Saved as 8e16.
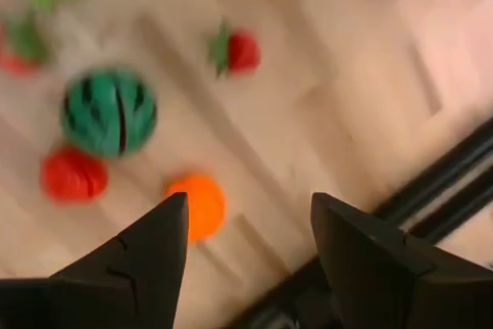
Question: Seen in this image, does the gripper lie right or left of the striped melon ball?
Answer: right

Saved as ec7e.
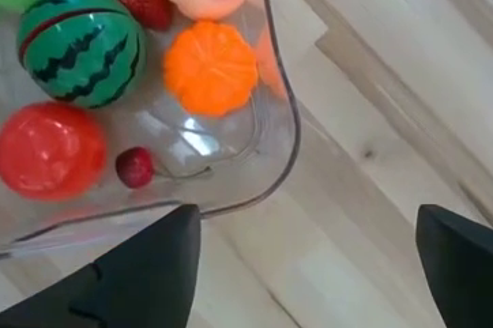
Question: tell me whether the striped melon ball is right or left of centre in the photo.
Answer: left

